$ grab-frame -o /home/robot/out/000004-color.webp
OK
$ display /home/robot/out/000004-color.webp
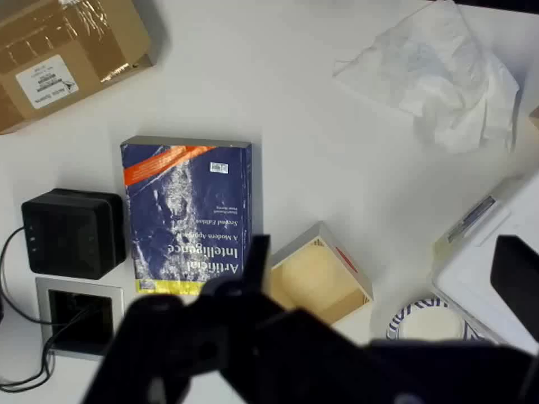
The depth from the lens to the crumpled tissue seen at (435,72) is 53.9 centimetres.
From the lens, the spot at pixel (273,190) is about 64.9 centimetres away.
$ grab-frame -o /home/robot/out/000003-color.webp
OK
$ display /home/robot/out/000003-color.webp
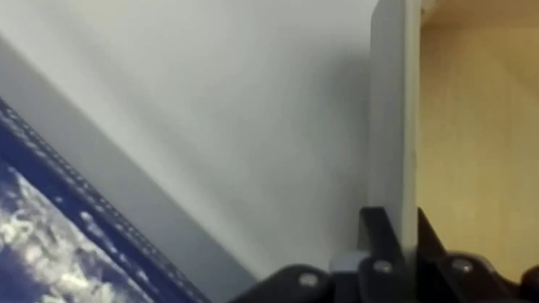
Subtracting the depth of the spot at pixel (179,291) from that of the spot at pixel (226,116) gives 5.6 centimetres.
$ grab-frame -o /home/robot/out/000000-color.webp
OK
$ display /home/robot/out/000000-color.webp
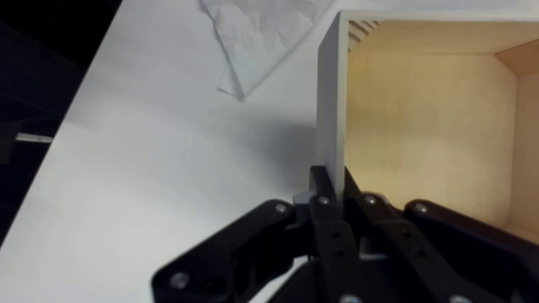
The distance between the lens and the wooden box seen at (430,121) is 20.8 centimetres.
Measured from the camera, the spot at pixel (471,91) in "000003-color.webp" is 21.2 centimetres away.
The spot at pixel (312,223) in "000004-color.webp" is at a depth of 65.5 centimetres.
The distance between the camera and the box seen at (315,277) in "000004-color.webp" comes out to 68.1 centimetres.
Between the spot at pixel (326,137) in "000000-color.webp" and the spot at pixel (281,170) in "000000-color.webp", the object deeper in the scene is the spot at pixel (281,170) in "000000-color.webp".
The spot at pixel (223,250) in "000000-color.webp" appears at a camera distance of 9.6 centimetres.
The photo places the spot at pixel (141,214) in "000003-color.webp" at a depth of 21.5 centimetres.
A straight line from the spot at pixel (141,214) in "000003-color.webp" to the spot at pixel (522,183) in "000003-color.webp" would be 15.5 centimetres long.
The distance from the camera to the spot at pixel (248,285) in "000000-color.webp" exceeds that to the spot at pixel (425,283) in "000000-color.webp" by 2.7 centimetres.
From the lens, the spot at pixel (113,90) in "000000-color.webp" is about 24.1 centimetres away.
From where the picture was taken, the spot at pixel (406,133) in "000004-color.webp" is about 58.8 centimetres away.
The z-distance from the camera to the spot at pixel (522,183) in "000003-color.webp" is 21.1 centimetres.
